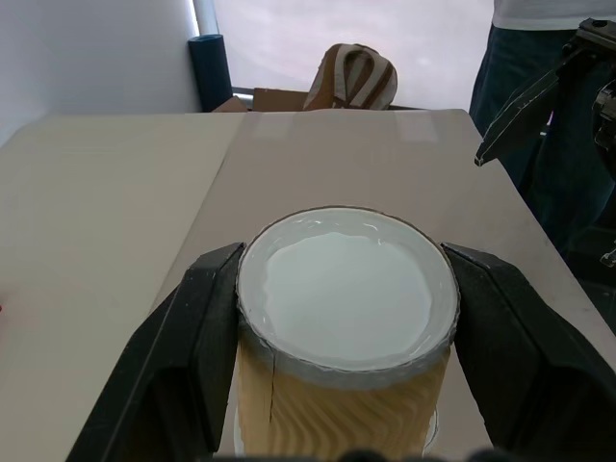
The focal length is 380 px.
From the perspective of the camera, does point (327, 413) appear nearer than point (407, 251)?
Yes

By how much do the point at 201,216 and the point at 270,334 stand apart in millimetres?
397

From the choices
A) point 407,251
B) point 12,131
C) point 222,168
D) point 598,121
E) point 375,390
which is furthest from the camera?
point 12,131

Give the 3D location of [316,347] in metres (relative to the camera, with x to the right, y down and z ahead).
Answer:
(0.001, 0.022, 0.075)

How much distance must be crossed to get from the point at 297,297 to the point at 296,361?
0.02m

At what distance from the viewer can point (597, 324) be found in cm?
30.1

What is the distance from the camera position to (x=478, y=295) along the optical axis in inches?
3.16

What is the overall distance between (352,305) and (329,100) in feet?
3.91

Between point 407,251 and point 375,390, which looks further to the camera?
point 407,251

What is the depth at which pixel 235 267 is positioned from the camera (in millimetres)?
93

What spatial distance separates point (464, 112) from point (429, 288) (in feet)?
2.25

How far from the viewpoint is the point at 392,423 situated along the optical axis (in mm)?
81

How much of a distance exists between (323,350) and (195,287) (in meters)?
0.03

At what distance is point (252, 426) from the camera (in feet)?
0.31

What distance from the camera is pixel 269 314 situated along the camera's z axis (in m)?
0.08

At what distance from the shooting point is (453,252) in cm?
9.6

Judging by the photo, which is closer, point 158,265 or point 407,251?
point 407,251

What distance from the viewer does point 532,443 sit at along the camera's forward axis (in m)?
0.07

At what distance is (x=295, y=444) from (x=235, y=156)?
1.720ft

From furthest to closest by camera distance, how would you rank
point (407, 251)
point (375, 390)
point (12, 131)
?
point (12, 131), point (407, 251), point (375, 390)

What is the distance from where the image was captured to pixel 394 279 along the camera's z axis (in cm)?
9.1

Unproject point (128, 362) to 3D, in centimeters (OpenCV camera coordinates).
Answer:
(-3.0, 2.1, 6.2)

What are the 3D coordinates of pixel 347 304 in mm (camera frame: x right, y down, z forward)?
(9, 16, 85)
